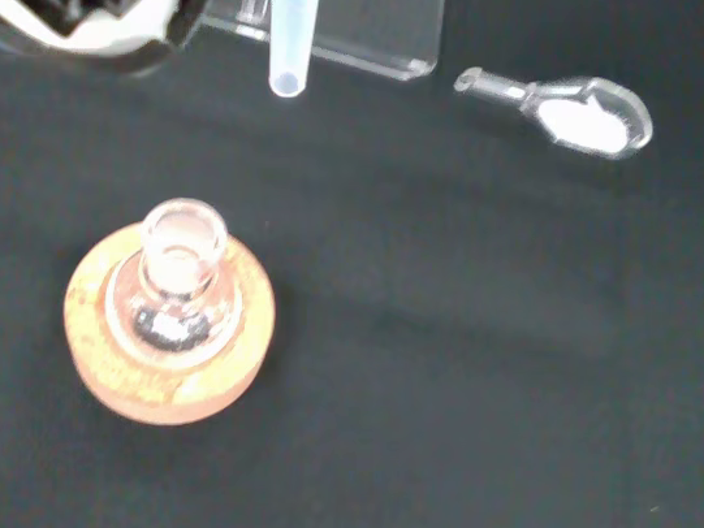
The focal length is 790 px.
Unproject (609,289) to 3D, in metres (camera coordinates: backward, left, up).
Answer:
(-0.396, -0.128, -0.013)

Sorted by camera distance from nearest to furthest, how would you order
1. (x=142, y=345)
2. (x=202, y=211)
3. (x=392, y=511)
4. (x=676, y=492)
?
(x=202, y=211) < (x=142, y=345) < (x=392, y=511) < (x=676, y=492)

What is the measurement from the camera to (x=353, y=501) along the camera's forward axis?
32.1 centimetres

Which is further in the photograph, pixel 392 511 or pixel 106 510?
pixel 392 511

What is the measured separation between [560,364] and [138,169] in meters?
0.214

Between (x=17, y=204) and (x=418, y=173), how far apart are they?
185 millimetres

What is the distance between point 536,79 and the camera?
44.3 cm

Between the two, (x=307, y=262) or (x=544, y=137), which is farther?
(x=544, y=137)

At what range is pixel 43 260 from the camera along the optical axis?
333mm

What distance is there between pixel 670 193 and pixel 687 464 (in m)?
0.148

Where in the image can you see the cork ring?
(168,396)

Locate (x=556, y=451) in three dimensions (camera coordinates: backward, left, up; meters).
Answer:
(-0.352, -0.091, -0.084)

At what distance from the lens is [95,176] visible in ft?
1.164

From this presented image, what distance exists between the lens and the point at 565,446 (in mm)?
354

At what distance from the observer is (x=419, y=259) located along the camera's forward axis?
377 mm

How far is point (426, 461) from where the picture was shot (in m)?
0.336

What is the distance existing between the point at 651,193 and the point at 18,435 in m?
0.330

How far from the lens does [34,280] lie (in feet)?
1.078
